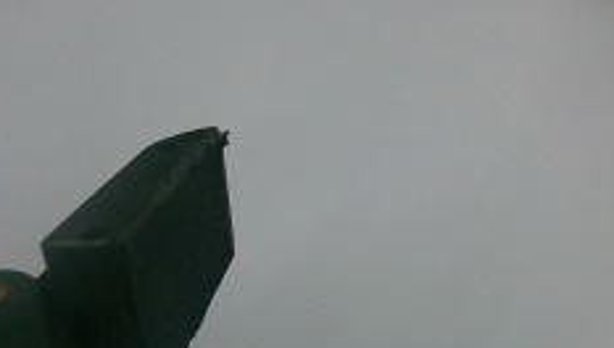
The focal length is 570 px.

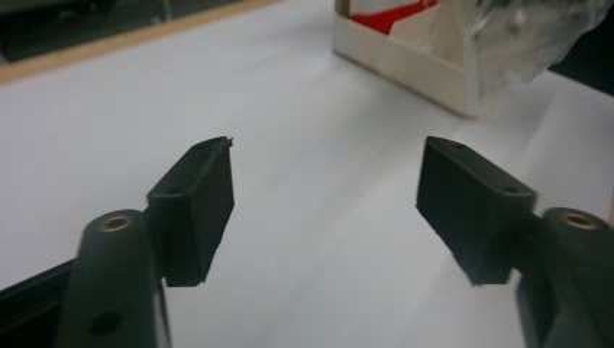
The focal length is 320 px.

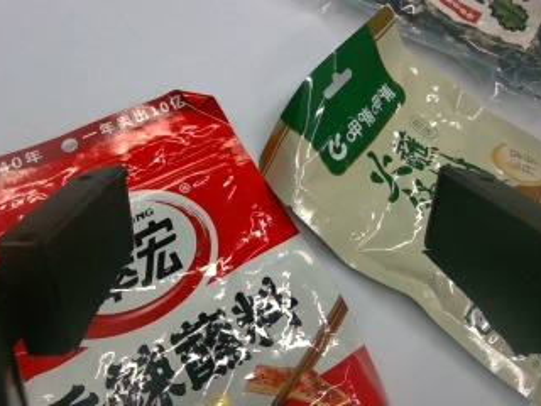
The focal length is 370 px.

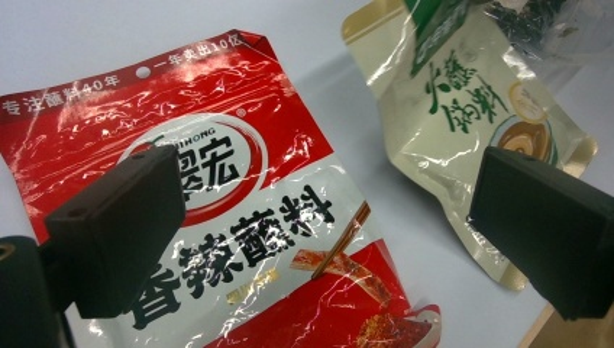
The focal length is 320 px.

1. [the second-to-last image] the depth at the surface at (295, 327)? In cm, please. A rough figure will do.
around 16 centimetres
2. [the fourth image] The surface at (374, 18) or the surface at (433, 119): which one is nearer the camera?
the surface at (374, 18)
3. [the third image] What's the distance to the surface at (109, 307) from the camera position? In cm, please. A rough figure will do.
around 16 centimetres
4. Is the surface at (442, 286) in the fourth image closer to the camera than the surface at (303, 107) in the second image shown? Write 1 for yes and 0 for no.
1
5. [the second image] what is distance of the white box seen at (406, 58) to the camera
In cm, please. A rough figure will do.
around 35 centimetres
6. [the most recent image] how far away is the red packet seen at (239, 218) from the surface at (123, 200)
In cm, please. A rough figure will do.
around 10 centimetres
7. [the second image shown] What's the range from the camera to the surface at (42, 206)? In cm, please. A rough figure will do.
around 22 centimetres
